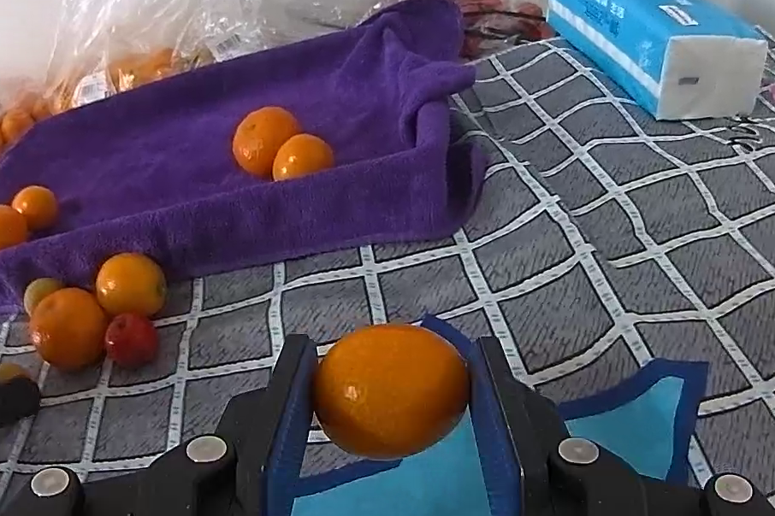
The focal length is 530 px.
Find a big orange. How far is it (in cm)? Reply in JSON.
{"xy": [389, 389], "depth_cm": 9.8}
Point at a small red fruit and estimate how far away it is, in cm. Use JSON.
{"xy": [133, 338], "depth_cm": 20.1}
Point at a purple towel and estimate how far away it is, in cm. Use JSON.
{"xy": [142, 172], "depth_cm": 33.5}
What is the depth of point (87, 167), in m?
0.364
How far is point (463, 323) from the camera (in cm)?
19.2
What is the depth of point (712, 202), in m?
0.212
